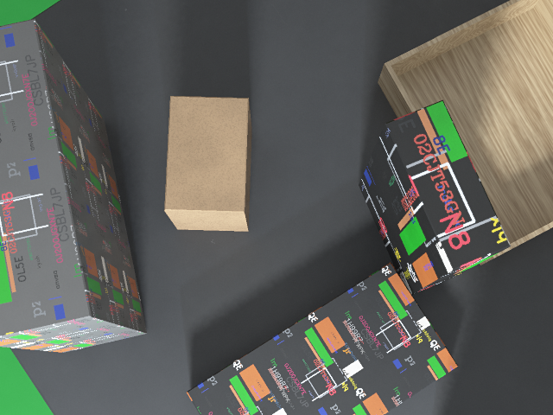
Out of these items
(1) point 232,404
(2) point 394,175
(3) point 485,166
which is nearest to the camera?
(2) point 394,175

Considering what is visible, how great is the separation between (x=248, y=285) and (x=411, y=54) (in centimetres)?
21.7

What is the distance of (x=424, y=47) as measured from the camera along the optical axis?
69.1 centimetres

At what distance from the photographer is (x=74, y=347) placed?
0.67 metres

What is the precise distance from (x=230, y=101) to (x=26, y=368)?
0.848 feet

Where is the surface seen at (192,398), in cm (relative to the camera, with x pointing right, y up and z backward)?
(-6.1, -13.7, -65.6)

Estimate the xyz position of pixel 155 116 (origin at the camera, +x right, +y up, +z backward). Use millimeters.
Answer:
(-97, 73, -729)

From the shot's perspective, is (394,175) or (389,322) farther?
(389,322)

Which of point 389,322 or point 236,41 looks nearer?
point 389,322

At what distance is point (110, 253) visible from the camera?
60.4cm

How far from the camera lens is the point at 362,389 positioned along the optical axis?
65.7 centimetres

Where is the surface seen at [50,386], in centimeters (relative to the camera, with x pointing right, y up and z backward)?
(-17.2, -13.6, -69.1)

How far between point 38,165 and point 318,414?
0.28 m

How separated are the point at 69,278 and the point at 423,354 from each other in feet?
0.93

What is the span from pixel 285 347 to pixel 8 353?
775 millimetres

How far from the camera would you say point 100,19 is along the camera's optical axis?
74.4 cm

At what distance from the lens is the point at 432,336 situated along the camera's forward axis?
2.176 ft

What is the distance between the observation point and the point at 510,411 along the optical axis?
68.7 cm

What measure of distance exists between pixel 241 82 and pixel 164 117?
0.07 meters

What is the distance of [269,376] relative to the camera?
2.160ft

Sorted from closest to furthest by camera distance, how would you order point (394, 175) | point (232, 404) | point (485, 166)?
point (394, 175)
point (232, 404)
point (485, 166)

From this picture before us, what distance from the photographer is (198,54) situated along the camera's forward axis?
0.74 meters
